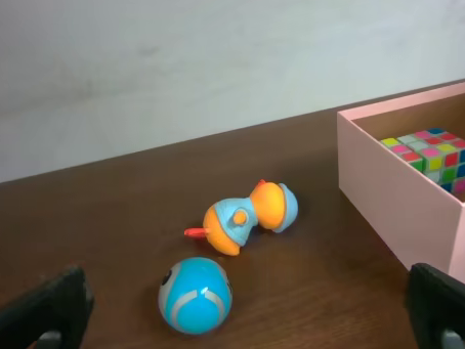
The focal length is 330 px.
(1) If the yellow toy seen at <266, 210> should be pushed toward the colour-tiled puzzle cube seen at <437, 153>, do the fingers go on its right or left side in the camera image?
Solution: left
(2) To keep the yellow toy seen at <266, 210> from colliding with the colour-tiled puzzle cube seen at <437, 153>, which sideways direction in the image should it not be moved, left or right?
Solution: right
